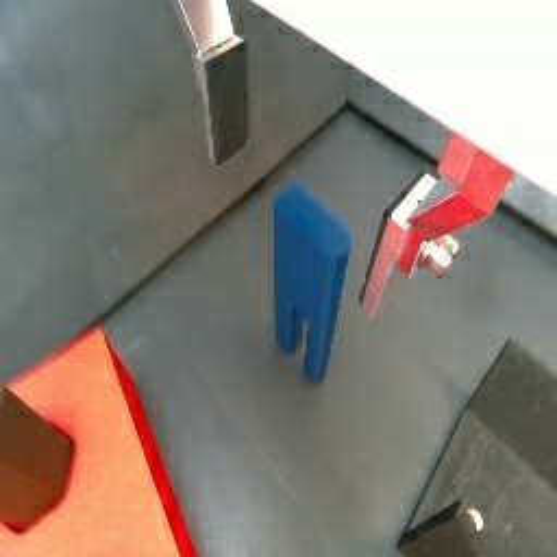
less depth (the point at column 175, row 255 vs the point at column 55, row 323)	point at column 55, row 323
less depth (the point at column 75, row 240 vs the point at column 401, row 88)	point at column 401, row 88
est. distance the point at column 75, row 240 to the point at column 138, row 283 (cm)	4.7
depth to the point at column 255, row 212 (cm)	29.6
